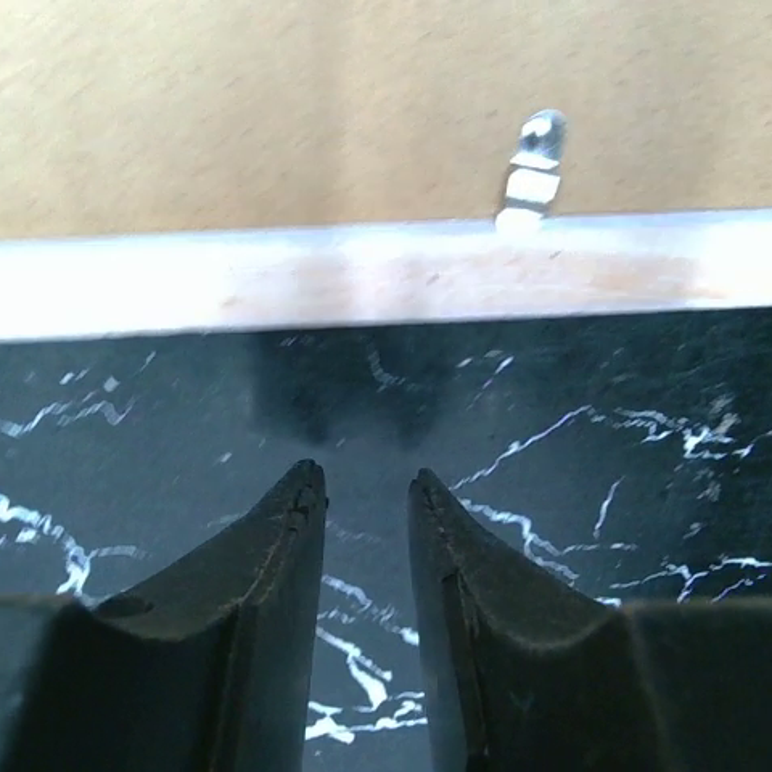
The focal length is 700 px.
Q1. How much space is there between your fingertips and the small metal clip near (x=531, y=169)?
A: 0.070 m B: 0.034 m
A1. A: 0.070 m

